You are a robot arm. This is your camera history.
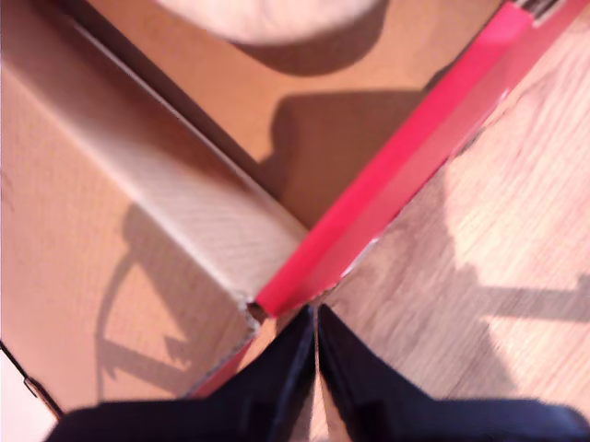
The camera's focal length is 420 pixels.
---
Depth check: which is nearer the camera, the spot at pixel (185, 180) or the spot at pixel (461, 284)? The spot at pixel (185, 180).
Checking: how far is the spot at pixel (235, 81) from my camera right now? About 221mm.
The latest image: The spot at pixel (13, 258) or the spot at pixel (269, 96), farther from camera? The spot at pixel (269, 96).
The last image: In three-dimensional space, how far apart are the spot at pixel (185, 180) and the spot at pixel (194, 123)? About 110mm.
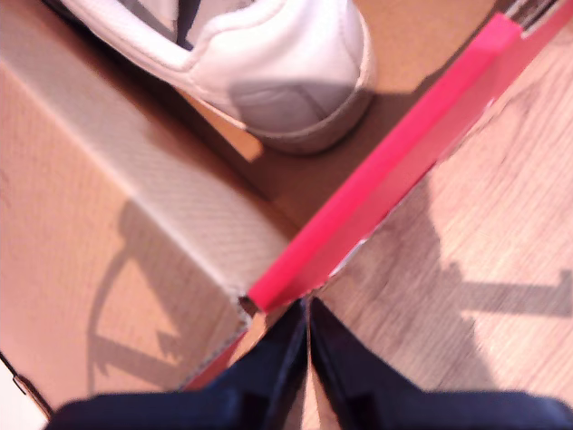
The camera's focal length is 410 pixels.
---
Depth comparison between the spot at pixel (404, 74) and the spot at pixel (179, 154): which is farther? The spot at pixel (404, 74).
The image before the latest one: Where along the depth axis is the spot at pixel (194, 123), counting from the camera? About 227mm.
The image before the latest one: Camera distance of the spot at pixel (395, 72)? About 197mm.
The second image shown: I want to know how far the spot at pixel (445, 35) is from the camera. About 192mm.
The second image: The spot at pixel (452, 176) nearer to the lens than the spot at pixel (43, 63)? No.
